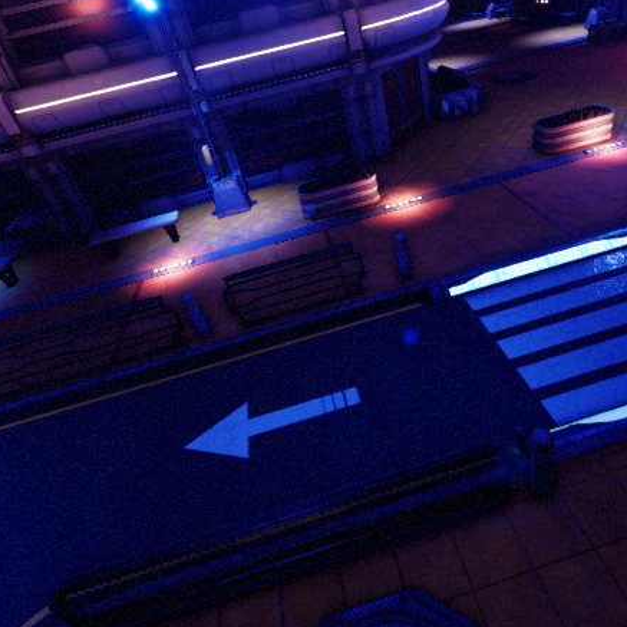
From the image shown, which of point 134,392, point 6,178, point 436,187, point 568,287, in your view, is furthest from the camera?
point 6,178

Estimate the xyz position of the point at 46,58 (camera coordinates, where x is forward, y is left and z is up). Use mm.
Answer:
(13005, 7517, 7297)

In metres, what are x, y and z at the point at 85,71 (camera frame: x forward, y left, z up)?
(12.97, 6.43, 6.94)

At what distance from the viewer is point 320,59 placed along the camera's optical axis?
502 inches

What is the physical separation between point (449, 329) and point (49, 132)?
41.1 feet

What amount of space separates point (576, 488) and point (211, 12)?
14362 mm

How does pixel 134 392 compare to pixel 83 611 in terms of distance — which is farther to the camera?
pixel 134 392

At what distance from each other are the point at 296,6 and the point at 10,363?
11.8 metres

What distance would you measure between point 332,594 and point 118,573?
88.8 inches

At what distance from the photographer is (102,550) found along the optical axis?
695 centimetres

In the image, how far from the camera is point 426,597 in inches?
203

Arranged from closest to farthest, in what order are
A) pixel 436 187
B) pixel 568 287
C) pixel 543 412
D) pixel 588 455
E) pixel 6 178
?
1. pixel 588 455
2. pixel 543 412
3. pixel 568 287
4. pixel 436 187
5. pixel 6 178

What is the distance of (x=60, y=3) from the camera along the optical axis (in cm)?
1227

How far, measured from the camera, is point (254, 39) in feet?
40.3

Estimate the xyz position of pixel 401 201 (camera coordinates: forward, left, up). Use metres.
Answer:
(12.47, -2.49, 3.18)

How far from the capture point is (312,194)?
12.3 meters

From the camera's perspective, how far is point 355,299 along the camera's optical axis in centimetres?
956

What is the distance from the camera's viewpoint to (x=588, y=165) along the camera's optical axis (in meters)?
11.6

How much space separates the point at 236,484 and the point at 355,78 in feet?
39.9

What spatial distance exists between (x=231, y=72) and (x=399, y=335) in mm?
9130

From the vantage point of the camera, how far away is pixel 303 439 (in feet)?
24.4

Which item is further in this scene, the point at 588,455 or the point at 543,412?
the point at 543,412

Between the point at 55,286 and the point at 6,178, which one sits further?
the point at 6,178
